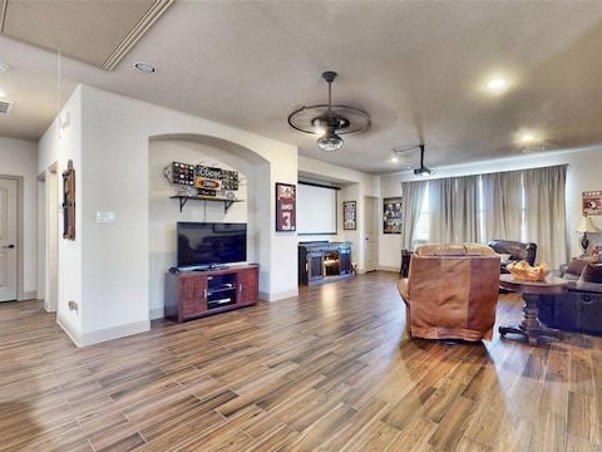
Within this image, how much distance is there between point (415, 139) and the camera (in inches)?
194

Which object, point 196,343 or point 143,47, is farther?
point 196,343

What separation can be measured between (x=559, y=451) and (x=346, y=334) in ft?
6.91

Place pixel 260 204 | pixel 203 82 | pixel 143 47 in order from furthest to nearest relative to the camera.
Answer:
pixel 260 204
pixel 203 82
pixel 143 47

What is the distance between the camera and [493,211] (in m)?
6.28

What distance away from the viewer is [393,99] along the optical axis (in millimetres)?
3389

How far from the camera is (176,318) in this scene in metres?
4.14

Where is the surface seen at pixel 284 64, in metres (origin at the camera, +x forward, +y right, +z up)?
(2.78, -0.13, 1.42)

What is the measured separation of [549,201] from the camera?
5.50 metres

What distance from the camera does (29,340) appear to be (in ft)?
12.1

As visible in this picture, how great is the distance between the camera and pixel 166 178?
4474 mm

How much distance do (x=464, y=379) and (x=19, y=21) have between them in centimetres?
414

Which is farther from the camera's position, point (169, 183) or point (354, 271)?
point (354, 271)

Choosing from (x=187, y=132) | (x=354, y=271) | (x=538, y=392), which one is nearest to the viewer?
(x=538, y=392)

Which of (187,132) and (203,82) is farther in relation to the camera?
(187,132)

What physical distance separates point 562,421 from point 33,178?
7353 millimetres

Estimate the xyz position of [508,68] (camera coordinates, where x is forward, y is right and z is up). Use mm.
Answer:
(2570, 1852, 1402)

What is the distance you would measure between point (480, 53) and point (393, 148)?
315 centimetres

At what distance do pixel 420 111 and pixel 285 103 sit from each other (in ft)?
5.39

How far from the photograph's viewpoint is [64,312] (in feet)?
13.2

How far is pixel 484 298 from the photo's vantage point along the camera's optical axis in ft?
9.23

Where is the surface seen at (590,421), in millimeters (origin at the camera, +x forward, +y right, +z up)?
(1697, 1761, -1188)

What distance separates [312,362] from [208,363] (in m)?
0.91
